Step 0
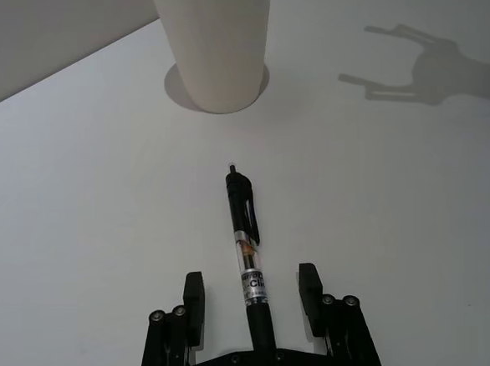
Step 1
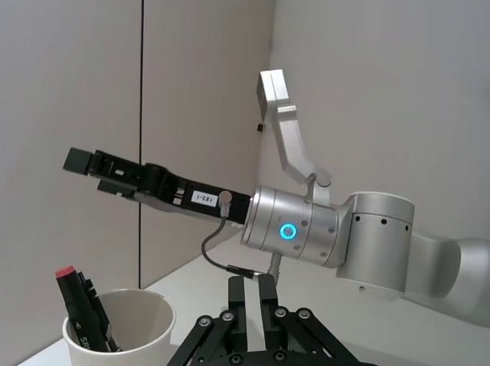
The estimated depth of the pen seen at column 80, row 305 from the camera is 0.265 m.
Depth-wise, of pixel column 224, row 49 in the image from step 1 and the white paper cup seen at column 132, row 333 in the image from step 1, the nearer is the white paper cup seen at column 132, row 333 in the image from step 1.
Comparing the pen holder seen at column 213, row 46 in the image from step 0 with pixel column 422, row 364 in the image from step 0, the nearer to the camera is pixel column 422, row 364 in the image from step 0.
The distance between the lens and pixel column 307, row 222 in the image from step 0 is 0.211 m.
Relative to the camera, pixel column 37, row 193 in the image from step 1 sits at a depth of 0.344 m.
